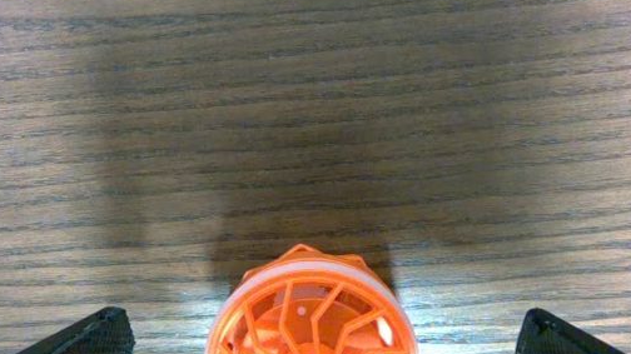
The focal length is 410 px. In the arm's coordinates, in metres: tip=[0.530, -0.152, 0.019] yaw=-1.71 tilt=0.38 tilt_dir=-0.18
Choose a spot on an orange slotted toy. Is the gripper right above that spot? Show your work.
Orange slotted toy: pixel (312, 344)
Where the gripper would land: (313, 330)
Error right in the picture ≈ 0.000 m
Error up in the picture ≈ -0.002 m
Picture right, in the arm's axes = (cos(yaw), sin(yaw)) = (cos(-1.71), sin(-1.71)) = (-0.139, -0.990)
Picture up, in the arm's axes = (-sin(yaw), cos(yaw)) = (0.990, -0.139)
Move = error right × picture right + error up × picture up = 0.000 × (-0.139, -0.990) + (-0.002) × (0.990, -0.139) = (-0.002, 0.000) m
New position = tip + move = (0.530, -0.152) + (-0.002, 0.000) = (0.528, -0.152) m
Length of the move = √((-0.002)² + 0.000²) = 0.002 m
Lined up (within 0.02 m)? 0.002 < 0.02, so yes
